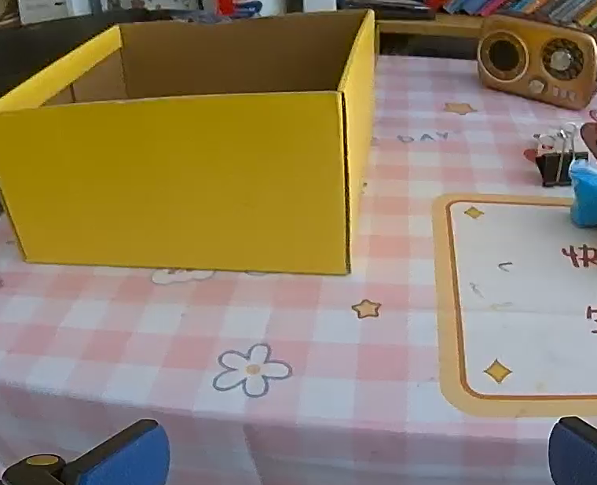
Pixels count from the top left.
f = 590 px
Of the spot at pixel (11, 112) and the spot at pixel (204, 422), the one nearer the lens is the spot at pixel (204, 422).
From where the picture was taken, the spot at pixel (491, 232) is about 390 millimeters away.
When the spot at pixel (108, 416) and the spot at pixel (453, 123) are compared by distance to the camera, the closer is the spot at pixel (108, 416).
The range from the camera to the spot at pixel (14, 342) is 332 millimeters.
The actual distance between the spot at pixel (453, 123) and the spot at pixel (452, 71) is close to 165 millimeters.
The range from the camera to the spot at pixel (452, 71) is 677 millimeters.
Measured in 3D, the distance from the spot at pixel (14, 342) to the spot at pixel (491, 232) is 323 millimeters.
